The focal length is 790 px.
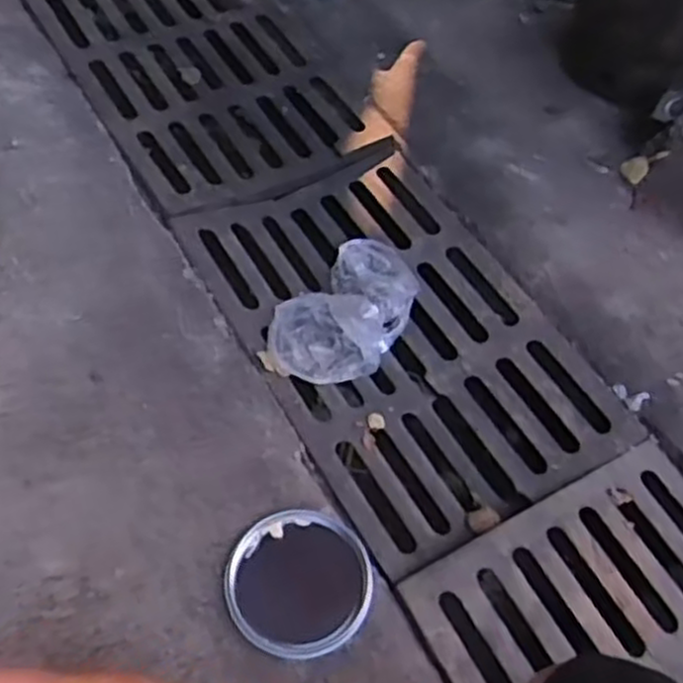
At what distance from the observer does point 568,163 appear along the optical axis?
1261mm

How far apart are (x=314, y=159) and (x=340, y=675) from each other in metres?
0.778

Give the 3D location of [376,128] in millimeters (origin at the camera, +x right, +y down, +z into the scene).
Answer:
(59, -355, 1299)

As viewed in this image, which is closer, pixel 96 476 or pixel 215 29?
pixel 96 476

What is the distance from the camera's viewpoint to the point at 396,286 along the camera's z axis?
1114mm

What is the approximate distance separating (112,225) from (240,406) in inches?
13.81

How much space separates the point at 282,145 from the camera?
128.0 cm

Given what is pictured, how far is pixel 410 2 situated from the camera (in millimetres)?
1599

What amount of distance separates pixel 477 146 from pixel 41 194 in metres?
0.688

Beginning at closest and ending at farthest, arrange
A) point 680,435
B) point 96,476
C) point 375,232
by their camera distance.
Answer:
1. point 96,476
2. point 680,435
3. point 375,232

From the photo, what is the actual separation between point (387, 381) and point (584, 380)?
270 millimetres

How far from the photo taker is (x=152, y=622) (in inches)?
32.35

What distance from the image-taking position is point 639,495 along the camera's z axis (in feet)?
3.240

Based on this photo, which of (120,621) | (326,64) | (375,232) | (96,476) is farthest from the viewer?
(326,64)

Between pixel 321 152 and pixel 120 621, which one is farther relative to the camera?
pixel 321 152

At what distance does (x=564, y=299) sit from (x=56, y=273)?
709 mm

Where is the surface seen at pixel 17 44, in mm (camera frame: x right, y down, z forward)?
(-561, -514, 1347)

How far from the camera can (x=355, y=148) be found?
1283 millimetres

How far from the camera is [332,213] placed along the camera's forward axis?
1.227 metres

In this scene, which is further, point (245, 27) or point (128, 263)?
point (245, 27)

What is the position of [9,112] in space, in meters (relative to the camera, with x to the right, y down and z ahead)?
(-0.528, -0.365, 1.244)

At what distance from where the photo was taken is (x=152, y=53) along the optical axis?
1.359 metres

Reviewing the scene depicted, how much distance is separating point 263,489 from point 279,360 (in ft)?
0.626
